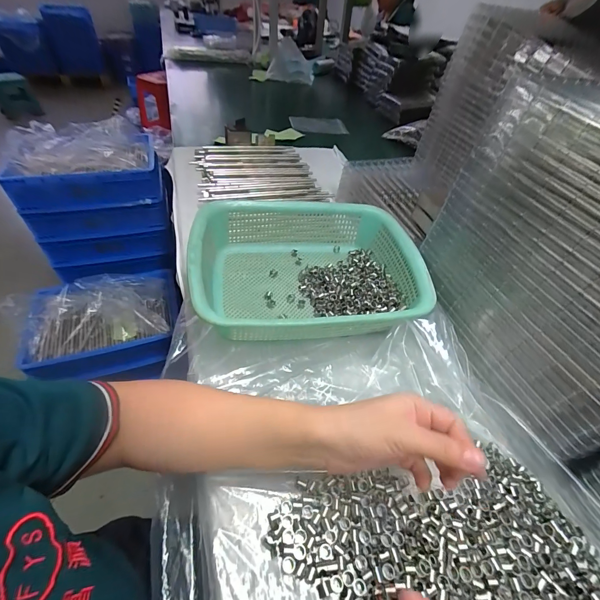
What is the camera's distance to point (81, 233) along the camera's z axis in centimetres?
103.0

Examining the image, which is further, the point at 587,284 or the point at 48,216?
the point at 48,216

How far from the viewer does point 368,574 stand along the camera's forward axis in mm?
251

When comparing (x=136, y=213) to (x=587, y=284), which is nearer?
(x=587, y=284)

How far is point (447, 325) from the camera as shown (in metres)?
0.39

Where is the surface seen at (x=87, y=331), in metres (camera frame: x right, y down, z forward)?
(-0.617, 0.092, 0.923)

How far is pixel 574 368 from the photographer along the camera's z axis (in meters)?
0.28

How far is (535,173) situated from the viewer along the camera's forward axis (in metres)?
0.29

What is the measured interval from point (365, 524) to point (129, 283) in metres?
1.01

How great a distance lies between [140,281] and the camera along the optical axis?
1063 mm

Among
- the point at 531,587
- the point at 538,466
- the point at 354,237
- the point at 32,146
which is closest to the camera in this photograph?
the point at 531,587

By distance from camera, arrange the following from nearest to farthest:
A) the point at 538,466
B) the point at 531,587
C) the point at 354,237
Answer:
the point at 531,587, the point at 538,466, the point at 354,237

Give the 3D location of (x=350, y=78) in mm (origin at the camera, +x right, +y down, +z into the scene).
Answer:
(216, -953, 1367)

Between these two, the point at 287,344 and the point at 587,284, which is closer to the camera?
the point at 587,284

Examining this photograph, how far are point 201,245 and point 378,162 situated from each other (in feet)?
1.41

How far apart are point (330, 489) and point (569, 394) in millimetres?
235

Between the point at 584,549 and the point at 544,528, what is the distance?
0.03 m

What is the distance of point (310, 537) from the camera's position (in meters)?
0.26

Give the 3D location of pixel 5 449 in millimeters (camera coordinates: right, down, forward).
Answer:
(-176, 89, 189)

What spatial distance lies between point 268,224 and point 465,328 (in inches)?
12.28

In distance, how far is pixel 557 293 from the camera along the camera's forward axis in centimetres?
28.6

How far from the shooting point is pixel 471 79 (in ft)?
1.70

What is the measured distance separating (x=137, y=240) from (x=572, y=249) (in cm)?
117.0
